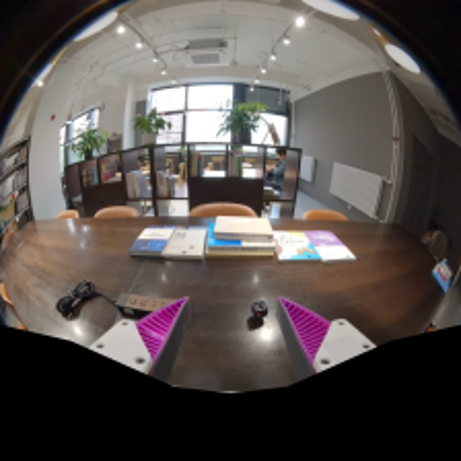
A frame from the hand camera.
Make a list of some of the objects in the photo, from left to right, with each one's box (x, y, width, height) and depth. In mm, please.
orange chair: [95, 206, 45, 12], 1094 mm
book: [128, 226, 47, 31], 749 mm
green potted plant: [134, 107, 39, 37], 1717 mm
book: [163, 228, 45, 31], 753 mm
orange chair: [189, 204, 68, 14], 1112 mm
book: [206, 222, 70, 33], 690 mm
book: [214, 216, 60, 27], 747 mm
green potted plant: [216, 101, 52, 41], 1607 mm
small black object: [251, 300, 17, 19], 427 mm
book: [274, 230, 47, 31], 779 mm
white radiator: [300, 156, 15, 25], 4681 mm
orange chair: [303, 210, 45, 10], 1151 mm
book: [305, 230, 51, 31], 778 mm
white radiator: [329, 163, 54, 55], 2500 mm

